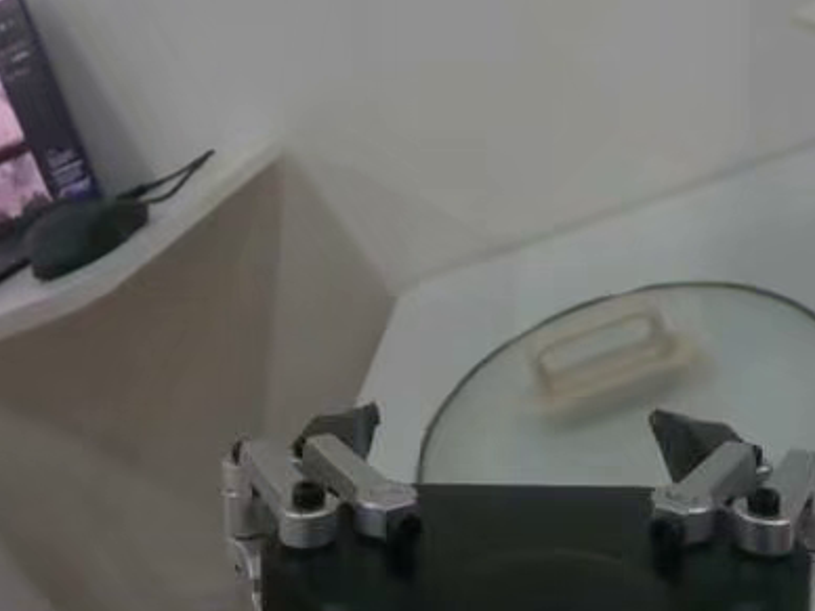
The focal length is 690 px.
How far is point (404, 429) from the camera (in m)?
0.527
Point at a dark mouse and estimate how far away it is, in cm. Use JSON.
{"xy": [78, 229], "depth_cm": 49.1}
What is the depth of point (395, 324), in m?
0.697
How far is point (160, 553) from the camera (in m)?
0.999
